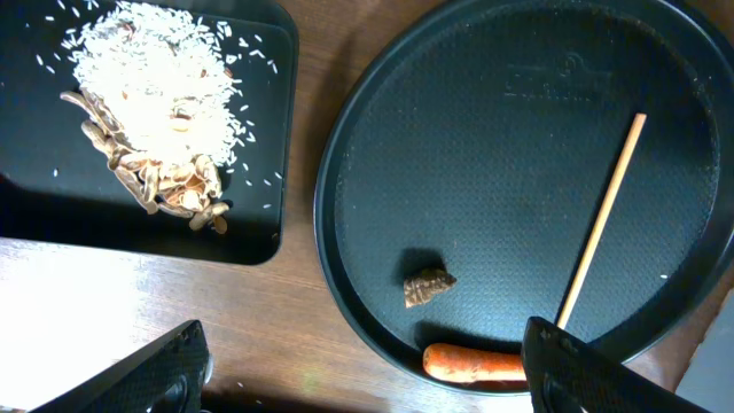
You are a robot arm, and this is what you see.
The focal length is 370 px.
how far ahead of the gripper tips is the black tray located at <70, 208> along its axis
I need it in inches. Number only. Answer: 8.0
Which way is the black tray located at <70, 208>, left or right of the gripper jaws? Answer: left
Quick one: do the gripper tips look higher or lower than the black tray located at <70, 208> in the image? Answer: lower
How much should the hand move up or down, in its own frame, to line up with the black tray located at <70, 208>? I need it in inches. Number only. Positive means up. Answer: -2.5
